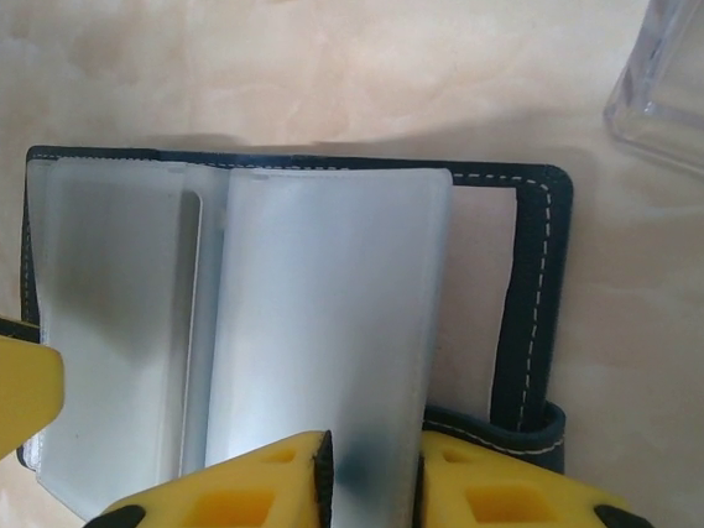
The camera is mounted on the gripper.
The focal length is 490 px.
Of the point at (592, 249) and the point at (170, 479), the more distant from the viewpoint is the point at (170, 479).
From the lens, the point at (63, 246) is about 13.8 cm away.
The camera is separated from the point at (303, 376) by 9.8 cm.
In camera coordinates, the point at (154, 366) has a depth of 11.8 cm.
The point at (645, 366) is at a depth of 8.0 cm.
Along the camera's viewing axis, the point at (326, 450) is 8.4 cm out.
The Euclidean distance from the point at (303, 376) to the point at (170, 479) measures 5.0 cm.
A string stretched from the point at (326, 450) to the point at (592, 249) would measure 5.8 cm.
